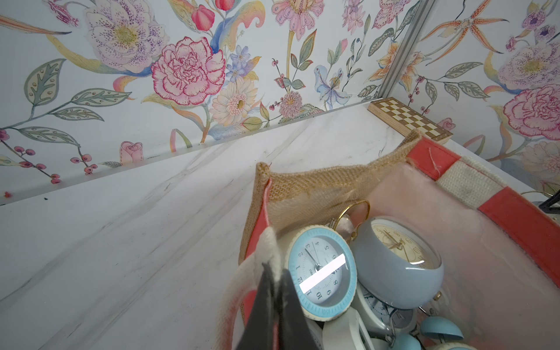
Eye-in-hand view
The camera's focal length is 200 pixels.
The lateral shift required before the jaws line up with the round clock @ 399,265 is 11cm right.
The round clock @ 399,265 has a depth from the camera of 18cm.
Distance from the fingertips to the canvas bag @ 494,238: 21cm.
